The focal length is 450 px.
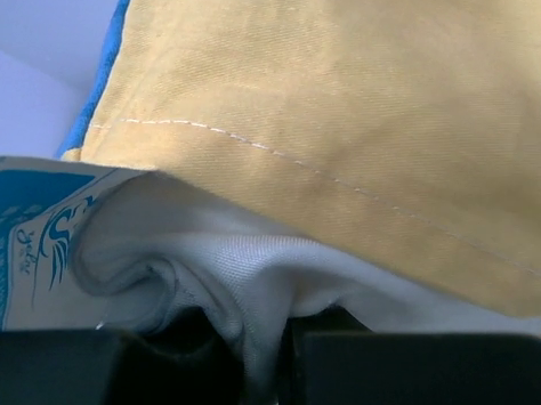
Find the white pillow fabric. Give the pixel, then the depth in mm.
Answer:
[252, 302], 86 mm

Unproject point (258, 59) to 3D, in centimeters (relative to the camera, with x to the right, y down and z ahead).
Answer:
(-0.3, -3.3, 10.3)

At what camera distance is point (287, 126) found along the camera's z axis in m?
0.097

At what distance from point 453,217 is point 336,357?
0.295 ft

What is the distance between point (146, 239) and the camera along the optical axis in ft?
0.307

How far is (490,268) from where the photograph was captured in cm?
12.1

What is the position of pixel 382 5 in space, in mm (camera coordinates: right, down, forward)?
(29, -51, 114)

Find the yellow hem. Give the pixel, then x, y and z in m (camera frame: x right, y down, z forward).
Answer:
[377,120], at (0.025, -0.019, 0.102)

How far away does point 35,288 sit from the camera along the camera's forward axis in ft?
0.281

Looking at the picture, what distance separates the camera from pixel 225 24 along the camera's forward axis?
106mm

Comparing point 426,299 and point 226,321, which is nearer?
point 226,321

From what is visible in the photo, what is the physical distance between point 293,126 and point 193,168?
2.3cm

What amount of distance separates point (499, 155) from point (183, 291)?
0.086 meters

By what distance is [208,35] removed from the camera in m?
0.105

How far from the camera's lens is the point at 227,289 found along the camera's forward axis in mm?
87

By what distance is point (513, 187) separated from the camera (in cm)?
11.8

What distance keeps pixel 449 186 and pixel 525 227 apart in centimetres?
3.4

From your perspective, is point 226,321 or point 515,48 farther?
point 515,48
